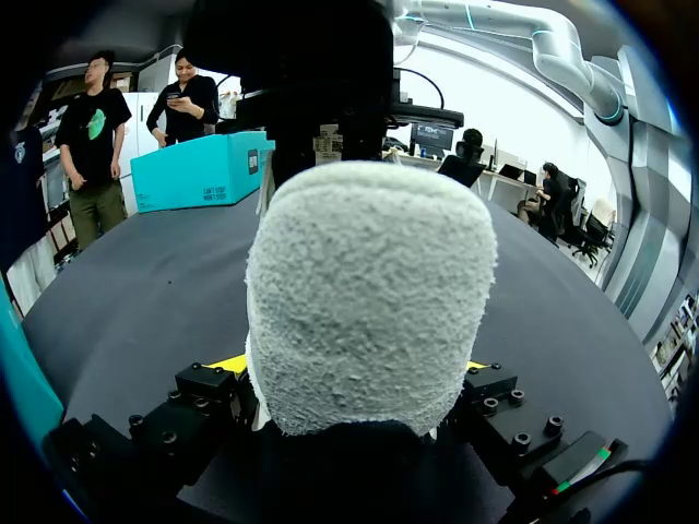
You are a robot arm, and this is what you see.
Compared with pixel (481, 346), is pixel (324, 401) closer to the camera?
Yes
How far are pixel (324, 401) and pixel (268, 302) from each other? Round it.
Around 3 centimetres
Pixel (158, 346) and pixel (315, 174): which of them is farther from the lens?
Pixel (158, 346)
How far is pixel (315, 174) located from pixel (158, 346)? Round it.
Around 17 centimetres
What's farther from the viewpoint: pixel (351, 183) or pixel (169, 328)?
Pixel (169, 328)
